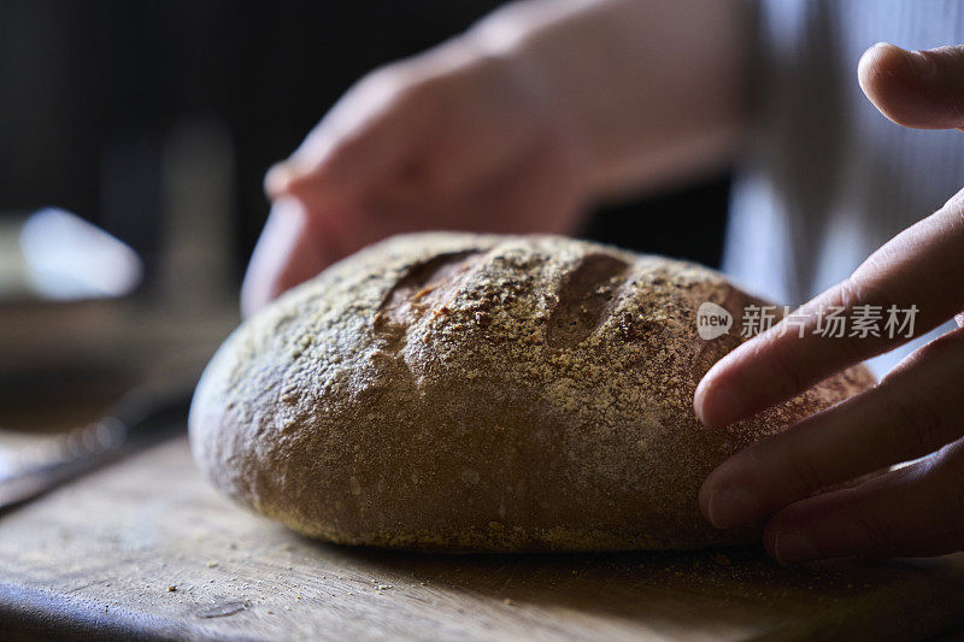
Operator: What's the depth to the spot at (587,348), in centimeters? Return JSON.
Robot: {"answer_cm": 40.6}
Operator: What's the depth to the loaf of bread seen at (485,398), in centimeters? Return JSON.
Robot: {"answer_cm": 40.0}
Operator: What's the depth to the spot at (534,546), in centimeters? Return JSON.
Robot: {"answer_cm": 40.5}
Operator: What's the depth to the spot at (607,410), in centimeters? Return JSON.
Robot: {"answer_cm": 39.5}
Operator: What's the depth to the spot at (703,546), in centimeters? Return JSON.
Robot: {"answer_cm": 40.5}
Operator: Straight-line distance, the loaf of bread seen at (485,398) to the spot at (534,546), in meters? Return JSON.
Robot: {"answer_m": 0.052}
